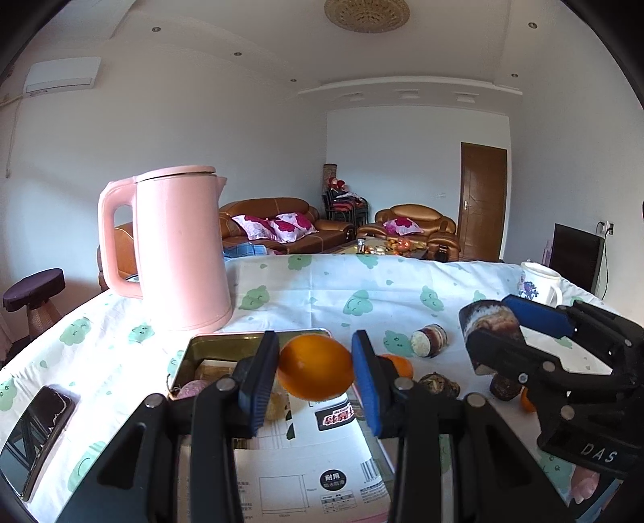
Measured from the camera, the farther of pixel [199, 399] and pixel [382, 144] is pixel [382, 144].
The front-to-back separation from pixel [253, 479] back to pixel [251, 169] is 9.5ft.
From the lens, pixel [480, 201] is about 11.2ft away.
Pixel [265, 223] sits 8.5ft from the camera.
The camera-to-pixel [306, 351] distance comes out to 0.4ft.
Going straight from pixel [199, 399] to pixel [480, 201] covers 15.1ft.
